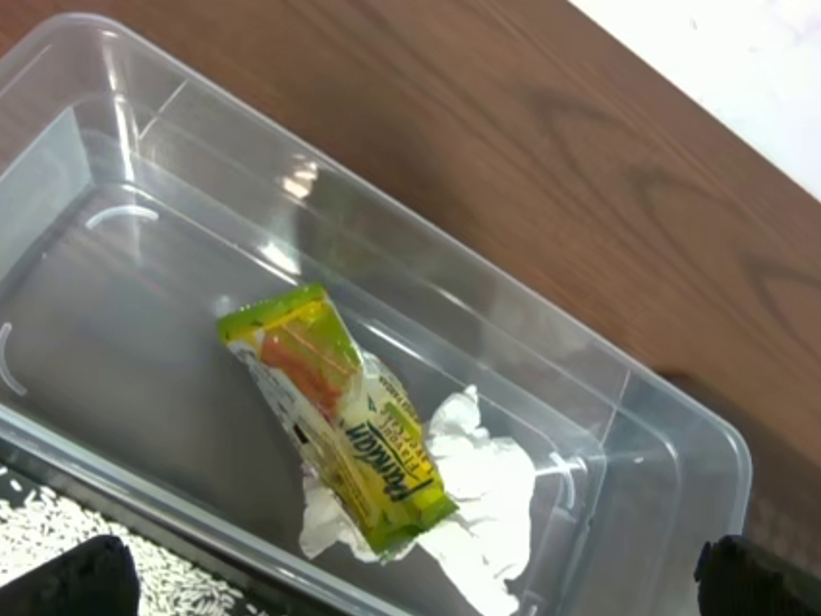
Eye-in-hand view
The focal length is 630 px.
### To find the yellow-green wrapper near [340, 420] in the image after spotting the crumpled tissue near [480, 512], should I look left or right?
left

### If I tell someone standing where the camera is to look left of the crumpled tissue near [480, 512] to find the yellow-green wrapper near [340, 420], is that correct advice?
yes

